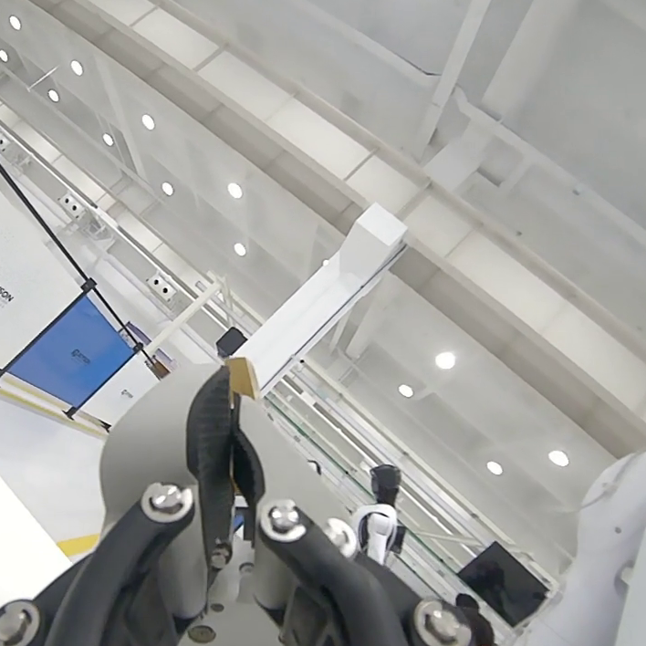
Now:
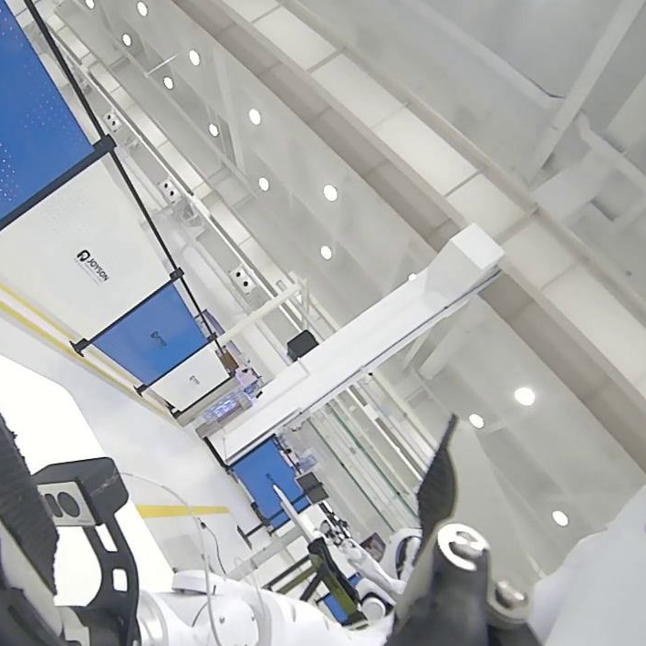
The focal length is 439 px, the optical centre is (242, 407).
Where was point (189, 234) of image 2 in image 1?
[99, 247]
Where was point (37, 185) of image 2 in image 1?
out of view
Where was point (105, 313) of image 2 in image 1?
[16, 336]
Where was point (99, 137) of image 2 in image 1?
out of view
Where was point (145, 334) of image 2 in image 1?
[65, 353]
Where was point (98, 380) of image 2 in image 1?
[22, 410]
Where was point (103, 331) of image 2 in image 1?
[17, 356]
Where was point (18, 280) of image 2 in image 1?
out of view
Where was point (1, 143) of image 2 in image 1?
out of view
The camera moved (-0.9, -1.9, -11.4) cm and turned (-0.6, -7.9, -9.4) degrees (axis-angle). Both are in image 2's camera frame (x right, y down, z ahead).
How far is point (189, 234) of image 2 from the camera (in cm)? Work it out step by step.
Same point in image 1: (99, 247)
Lens distortion: small
Corrected for the turn = (99, 247) rotated by (0.6, 7.9, 9.4) degrees = (190, 231)
Disparity in y = 231 - 234 = -3 px, too small to triangulate
Estimated depth ≈ 750.6 cm
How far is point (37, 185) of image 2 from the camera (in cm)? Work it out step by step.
Same point in image 1: out of view, so can't triangulate
Estimated depth ≈ 231.9 cm
